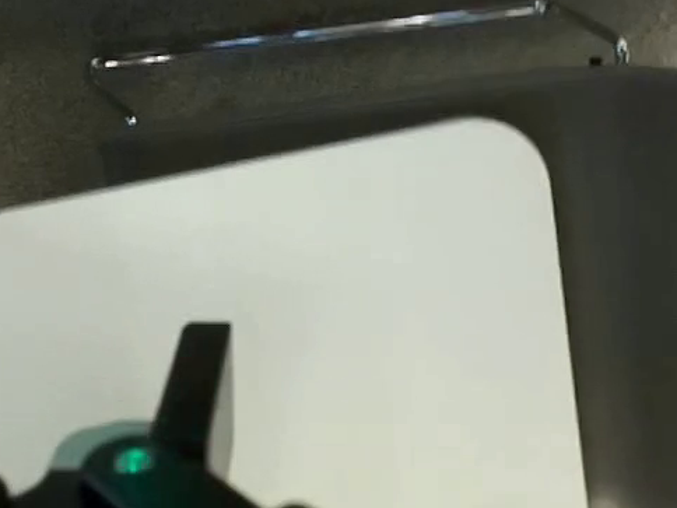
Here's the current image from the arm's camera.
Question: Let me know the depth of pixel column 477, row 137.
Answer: ~56.8cm

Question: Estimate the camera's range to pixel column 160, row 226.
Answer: ~53.2cm

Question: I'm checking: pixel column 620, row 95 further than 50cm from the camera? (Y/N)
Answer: Y

